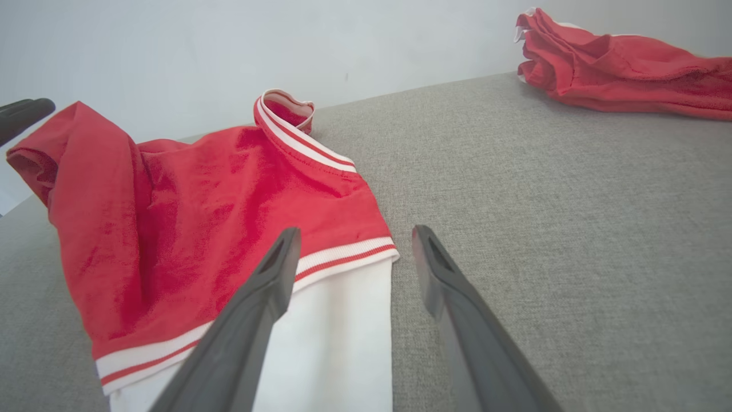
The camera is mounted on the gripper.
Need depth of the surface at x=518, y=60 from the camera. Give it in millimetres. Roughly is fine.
465 mm
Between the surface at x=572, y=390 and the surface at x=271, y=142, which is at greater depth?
the surface at x=271, y=142
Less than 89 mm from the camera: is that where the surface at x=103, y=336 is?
no
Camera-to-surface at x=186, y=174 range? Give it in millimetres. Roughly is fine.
202 mm
